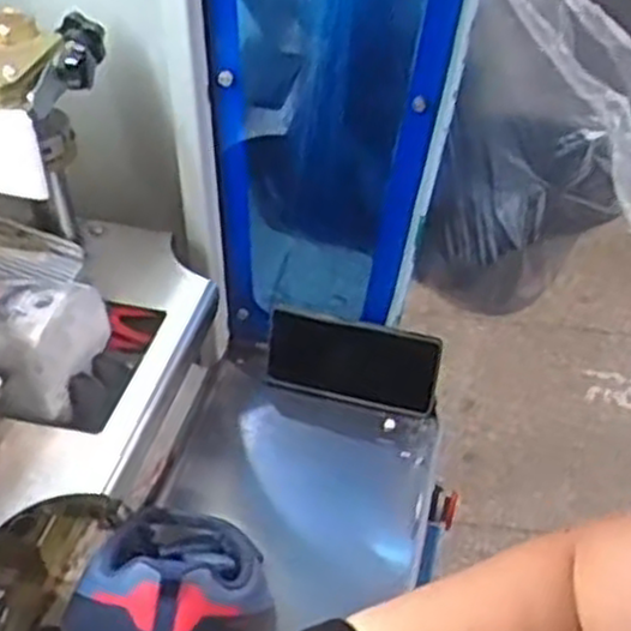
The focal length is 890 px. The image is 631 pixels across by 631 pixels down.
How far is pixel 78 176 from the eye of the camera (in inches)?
34.86

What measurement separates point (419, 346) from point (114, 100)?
346mm

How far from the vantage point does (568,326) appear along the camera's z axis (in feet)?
6.838

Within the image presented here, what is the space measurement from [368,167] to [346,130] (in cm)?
4.3

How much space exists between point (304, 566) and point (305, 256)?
1.514ft

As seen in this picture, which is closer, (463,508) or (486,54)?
(486,54)

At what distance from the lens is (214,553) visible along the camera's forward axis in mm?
590

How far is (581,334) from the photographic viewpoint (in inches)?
81.76

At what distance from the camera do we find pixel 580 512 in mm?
1751

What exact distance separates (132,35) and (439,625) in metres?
0.546

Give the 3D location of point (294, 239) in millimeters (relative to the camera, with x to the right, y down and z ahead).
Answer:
(-19, -71, 844)

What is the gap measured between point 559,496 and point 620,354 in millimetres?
466

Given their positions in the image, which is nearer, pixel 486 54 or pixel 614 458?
pixel 486 54

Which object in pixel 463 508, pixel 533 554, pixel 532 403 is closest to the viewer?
pixel 533 554

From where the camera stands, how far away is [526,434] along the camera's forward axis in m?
1.838

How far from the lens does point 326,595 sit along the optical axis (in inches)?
45.10

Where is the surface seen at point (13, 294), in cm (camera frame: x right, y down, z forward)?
(-20.3, -1.4, 61.3)

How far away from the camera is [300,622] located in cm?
115.4

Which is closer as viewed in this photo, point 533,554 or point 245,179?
point 533,554

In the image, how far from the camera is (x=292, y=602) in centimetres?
114.6

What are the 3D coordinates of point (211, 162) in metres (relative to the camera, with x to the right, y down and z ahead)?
(-0.090, -0.133, 0.790)

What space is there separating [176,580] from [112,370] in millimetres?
192

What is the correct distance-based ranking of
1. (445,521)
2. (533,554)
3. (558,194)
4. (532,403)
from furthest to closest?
1. (532,403)
2. (445,521)
3. (558,194)
4. (533,554)
